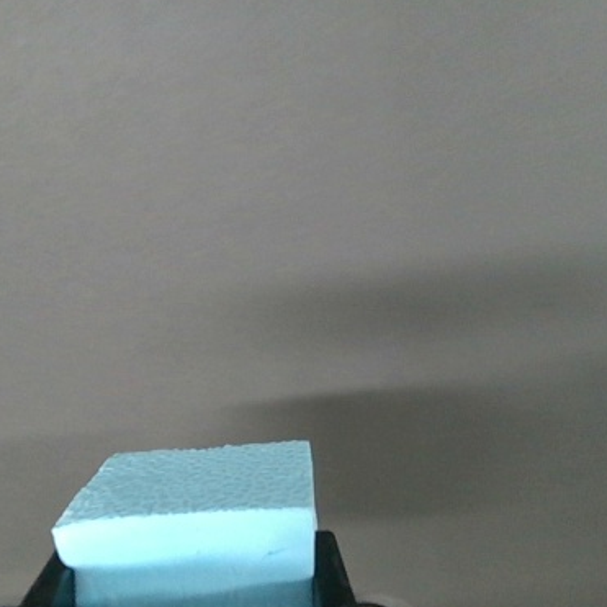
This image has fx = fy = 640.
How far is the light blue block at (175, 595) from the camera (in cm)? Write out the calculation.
Physical size ≈ 4.9 cm
Edge pixels: (77, 602), (310, 586)
Size in pixels = √((310 - 77)² + (602 - 586)²) = 234 px
Distance = focal length · physical size / size in pixels = 640 · 4.9 / 234 = 13.4 cm
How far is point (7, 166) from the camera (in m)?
0.286
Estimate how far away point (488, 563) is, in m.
0.329
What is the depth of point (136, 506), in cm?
13.8
